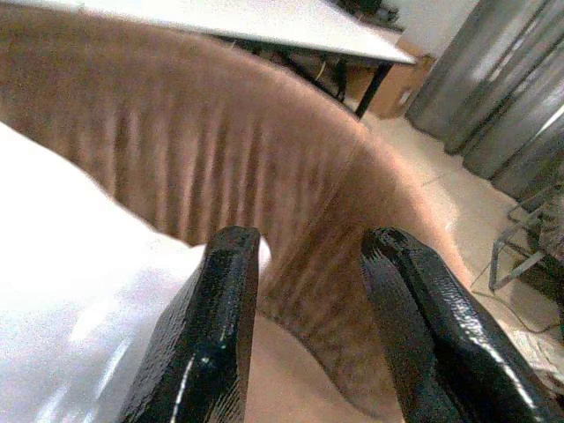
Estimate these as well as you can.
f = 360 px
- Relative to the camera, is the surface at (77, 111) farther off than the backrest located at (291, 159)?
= no
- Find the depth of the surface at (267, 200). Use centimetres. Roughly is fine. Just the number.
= 53
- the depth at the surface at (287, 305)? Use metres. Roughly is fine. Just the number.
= 0.59
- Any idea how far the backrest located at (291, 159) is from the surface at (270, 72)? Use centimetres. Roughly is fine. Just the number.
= 14
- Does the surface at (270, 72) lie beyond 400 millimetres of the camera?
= yes
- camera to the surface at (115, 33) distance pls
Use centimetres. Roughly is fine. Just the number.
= 45
